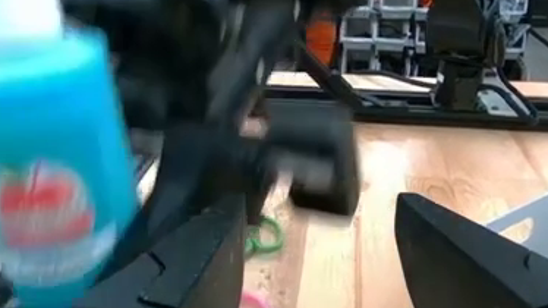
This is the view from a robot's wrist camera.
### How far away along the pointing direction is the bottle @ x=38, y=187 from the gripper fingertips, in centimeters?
2.9

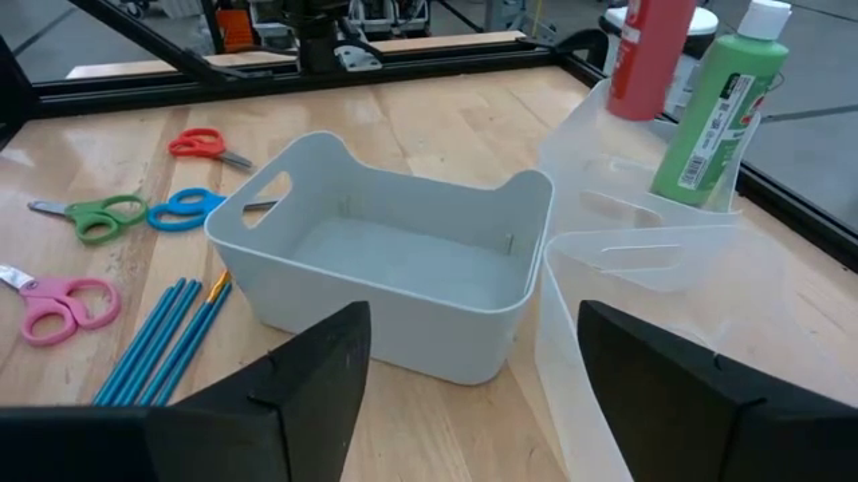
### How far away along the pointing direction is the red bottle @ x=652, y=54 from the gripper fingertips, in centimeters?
28.1

